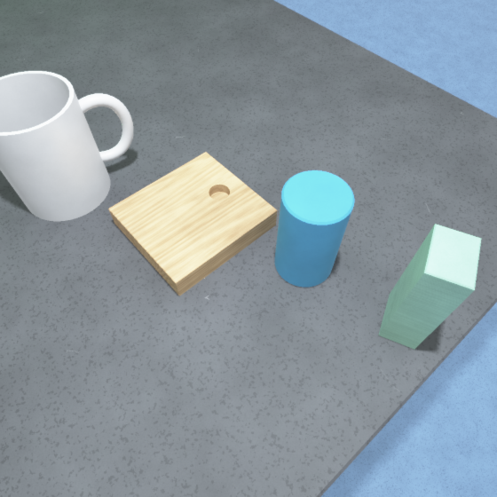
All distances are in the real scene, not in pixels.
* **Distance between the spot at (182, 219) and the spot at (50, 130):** 115 mm
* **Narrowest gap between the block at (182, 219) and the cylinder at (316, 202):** 20 mm
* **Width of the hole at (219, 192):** 19 mm
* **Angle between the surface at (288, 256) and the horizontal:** 90 degrees
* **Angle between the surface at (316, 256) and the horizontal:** 90 degrees
